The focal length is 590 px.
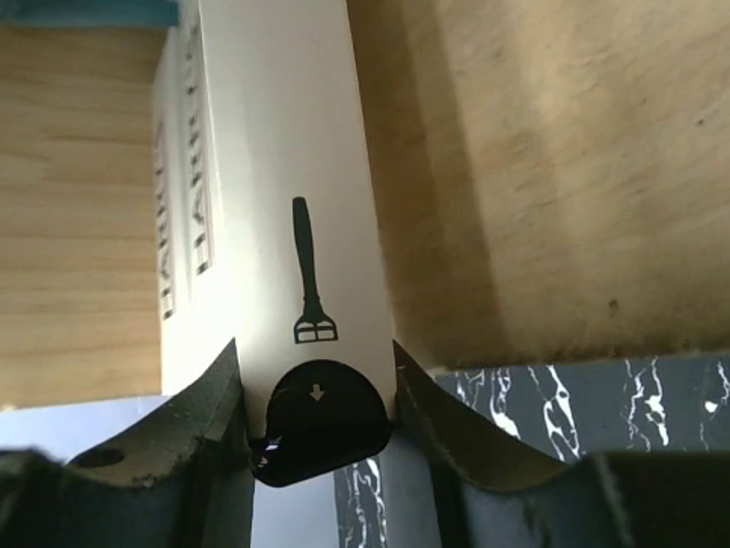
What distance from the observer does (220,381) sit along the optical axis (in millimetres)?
108

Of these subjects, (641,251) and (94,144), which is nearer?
(641,251)

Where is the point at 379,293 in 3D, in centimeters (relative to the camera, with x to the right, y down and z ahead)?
(0.3, 0.4, 12.2)

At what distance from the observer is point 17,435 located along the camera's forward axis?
611 millimetres

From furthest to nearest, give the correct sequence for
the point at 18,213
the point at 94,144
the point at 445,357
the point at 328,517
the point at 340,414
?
the point at 328,517
the point at 94,144
the point at 18,213
the point at 445,357
the point at 340,414

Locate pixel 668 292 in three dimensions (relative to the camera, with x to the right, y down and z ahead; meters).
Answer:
(0.046, 0.003, 0.092)

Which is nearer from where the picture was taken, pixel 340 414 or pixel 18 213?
pixel 340 414

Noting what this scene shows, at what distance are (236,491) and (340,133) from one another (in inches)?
2.89

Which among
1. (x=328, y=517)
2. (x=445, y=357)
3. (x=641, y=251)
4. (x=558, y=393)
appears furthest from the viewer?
(x=328, y=517)

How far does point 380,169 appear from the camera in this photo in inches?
6.54

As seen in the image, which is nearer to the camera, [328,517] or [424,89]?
[424,89]

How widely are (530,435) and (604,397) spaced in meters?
0.073

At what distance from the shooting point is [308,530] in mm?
744

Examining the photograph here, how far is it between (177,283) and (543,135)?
180 millimetres

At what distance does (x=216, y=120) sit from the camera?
119mm

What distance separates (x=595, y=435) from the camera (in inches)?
14.60

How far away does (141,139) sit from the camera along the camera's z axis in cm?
29.9

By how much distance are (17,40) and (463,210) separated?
10.27 inches

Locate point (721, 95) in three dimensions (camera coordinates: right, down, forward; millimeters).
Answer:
(49, -25, 84)

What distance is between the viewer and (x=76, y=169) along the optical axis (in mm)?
282

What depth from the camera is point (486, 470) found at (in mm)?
70

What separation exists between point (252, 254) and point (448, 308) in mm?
50

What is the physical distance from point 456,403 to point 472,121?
0.210 ft
